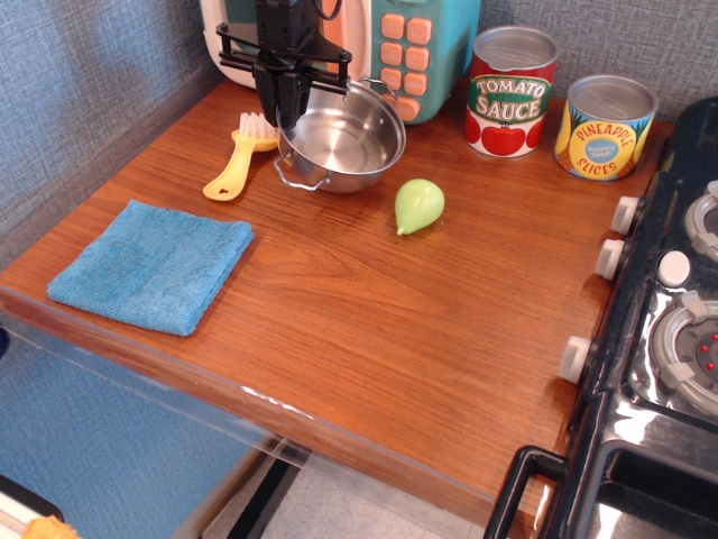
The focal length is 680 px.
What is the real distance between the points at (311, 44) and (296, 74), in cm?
2.3
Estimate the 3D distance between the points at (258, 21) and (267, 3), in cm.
1.6
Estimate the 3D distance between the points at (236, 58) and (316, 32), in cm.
6.3
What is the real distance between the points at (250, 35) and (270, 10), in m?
0.037
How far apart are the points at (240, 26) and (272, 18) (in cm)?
4.6
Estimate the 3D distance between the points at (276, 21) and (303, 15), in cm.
2.0
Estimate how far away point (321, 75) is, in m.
0.485
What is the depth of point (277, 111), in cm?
52.1
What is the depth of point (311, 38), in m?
0.484
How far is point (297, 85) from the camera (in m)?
0.485
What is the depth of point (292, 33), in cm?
46.0
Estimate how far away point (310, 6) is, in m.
0.472
